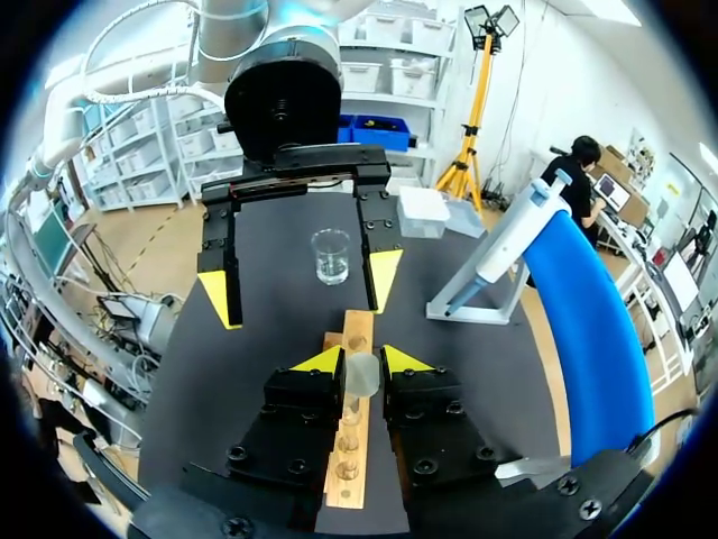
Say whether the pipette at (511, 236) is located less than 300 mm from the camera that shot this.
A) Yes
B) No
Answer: A
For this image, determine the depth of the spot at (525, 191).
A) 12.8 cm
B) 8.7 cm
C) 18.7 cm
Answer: C
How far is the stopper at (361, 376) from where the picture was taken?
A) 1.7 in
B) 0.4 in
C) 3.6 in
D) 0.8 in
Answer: C
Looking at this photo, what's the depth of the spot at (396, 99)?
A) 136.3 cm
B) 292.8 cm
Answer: A
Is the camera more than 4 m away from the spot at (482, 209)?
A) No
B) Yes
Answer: A
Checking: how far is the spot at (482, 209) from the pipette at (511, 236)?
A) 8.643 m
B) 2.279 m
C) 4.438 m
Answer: B
